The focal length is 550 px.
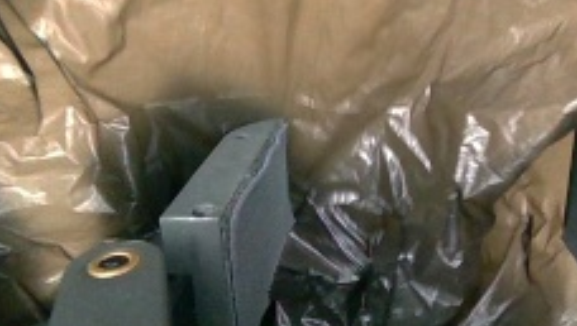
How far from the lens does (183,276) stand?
3.01 inches

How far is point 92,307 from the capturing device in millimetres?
66

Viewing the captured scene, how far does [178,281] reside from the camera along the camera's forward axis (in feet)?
0.248

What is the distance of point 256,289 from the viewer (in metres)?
0.087

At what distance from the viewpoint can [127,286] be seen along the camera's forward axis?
6.9 centimetres

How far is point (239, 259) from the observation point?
0.260ft

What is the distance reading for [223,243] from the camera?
7.5cm

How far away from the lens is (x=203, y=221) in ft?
0.244
